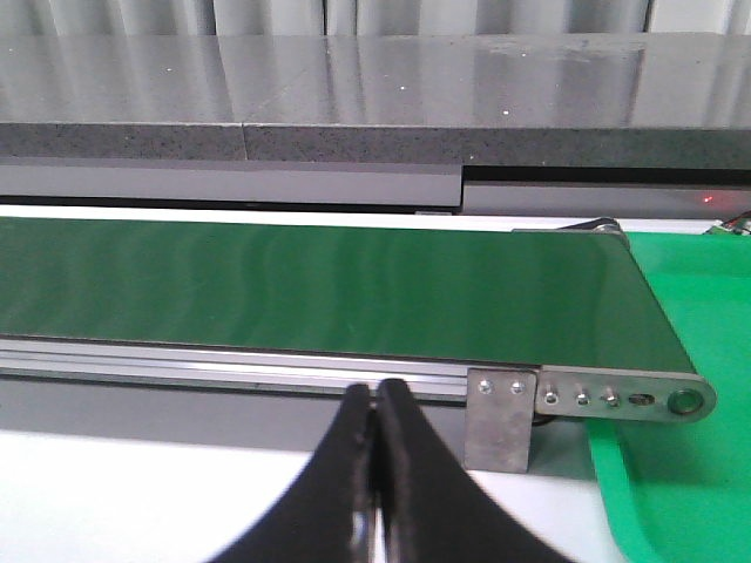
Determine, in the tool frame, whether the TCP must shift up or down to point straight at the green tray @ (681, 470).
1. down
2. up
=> 1
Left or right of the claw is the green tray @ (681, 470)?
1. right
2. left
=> 1
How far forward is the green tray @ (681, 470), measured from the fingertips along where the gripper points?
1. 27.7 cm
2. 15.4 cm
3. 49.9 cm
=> 2
